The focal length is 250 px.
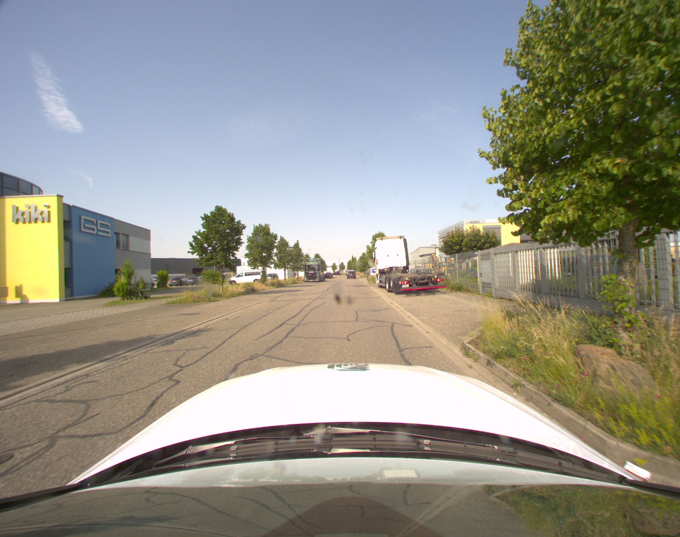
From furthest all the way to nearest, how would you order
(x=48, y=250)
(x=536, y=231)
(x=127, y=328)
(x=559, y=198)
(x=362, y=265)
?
(x=362, y=265) > (x=48, y=250) > (x=127, y=328) > (x=536, y=231) > (x=559, y=198)

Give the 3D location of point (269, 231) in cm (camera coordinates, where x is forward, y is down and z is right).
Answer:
(2404, -327, -710)

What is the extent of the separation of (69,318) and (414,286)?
45.3 ft

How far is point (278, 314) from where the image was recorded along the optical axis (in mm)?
8984

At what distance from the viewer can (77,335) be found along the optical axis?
6672 millimetres

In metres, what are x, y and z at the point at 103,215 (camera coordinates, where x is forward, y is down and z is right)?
(21.52, -4.31, -20.44)

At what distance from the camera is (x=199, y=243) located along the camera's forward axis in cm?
1486

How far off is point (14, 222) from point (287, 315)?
22.1 meters

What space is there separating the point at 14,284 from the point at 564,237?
93.2 feet

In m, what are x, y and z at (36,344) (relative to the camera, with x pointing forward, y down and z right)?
(5.90, 1.76, -7.15)

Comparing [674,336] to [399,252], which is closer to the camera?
[674,336]

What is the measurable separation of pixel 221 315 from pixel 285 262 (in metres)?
21.8

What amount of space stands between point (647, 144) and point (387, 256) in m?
17.7

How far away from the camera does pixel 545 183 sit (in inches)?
117

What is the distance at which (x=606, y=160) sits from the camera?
249 cm

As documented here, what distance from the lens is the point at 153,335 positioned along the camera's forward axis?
6.60 m

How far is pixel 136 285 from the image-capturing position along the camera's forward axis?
14.9 metres

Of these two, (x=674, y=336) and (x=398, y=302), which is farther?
(x=398, y=302)

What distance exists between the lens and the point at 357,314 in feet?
27.8

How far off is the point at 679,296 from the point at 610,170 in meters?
6.42

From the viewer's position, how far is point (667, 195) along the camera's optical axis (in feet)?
8.70

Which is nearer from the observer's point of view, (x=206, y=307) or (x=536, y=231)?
(x=536, y=231)

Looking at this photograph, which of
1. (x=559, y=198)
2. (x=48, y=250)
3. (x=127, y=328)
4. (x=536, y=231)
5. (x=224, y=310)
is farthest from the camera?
(x=48, y=250)
